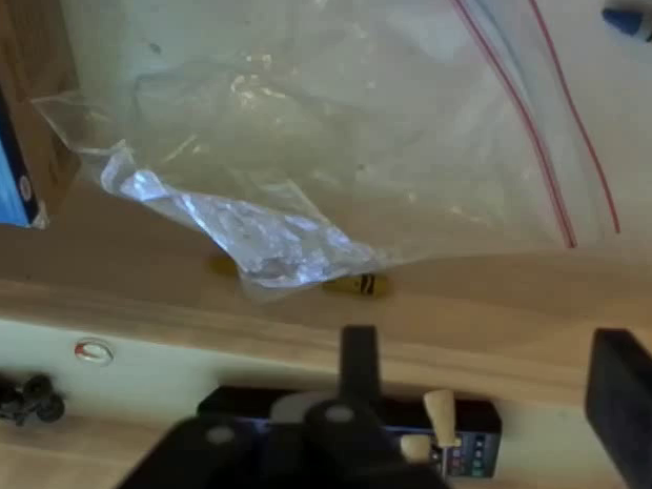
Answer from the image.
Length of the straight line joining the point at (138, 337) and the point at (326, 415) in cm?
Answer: 21.5cm
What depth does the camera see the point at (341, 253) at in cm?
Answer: 27.2cm
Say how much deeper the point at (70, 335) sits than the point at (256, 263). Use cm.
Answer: 5.3cm
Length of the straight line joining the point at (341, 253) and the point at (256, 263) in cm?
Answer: 3.0cm
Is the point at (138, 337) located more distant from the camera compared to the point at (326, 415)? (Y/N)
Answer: Y
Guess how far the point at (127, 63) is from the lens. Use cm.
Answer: 29.1cm
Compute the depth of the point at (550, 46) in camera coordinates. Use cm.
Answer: 26.3cm
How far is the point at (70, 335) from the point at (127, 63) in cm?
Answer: 11.6cm
